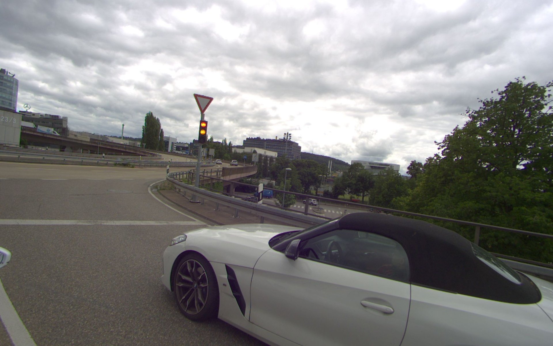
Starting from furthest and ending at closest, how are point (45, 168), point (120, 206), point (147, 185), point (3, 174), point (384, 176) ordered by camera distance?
point (384, 176) > point (45, 168) > point (147, 185) > point (3, 174) > point (120, 206)

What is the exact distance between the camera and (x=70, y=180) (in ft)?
50.2

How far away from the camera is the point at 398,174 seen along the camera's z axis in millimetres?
52774

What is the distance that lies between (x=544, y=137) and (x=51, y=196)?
2344 cm

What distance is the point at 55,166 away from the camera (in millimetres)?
23420

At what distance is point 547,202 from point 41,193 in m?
20.5

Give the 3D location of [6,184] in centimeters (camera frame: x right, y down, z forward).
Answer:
(-1002, 15, 1051)

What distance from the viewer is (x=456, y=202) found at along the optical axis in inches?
670

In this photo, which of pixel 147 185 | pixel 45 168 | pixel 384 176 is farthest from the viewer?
pixel 384 176

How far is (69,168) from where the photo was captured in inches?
935

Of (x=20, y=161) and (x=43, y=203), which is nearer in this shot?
(x=43, y=203)

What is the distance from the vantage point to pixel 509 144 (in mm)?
16492

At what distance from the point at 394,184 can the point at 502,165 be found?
40.1 meters

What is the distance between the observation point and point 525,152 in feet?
46.6

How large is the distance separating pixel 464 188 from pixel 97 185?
59.8ft

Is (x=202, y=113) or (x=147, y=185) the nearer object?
(x=202, y=113)

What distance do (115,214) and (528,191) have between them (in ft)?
52.7

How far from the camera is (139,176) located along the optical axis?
25.2 metres

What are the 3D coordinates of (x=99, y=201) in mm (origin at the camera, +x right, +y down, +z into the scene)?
(-6064, 664, 9651)

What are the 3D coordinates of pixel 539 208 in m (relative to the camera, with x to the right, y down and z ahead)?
(11.17, 1.16, 12.12)

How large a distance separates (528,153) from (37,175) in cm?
2584

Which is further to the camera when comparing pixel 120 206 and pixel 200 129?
pixel 200 129

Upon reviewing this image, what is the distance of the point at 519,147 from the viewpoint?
1398cm
